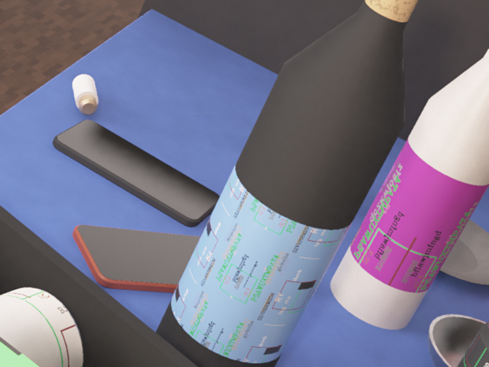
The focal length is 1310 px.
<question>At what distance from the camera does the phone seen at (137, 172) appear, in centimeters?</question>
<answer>113.7 centimetres</answer>
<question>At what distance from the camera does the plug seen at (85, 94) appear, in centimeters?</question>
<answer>120.5 centimetres</answer>
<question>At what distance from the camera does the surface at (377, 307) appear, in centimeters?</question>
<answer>108.9 centimetres</answer>
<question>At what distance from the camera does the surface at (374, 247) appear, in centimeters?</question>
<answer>107.6 centimetres</answer>
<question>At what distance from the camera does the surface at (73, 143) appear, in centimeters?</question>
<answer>113.3 centimetres</answer>
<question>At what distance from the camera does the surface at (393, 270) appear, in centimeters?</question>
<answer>107.2 centimetres</answer>
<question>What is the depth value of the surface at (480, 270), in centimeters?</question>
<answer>125.9 centimetres</answer>
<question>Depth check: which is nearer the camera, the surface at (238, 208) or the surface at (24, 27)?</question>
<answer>The surface at (238, 208)</answer>
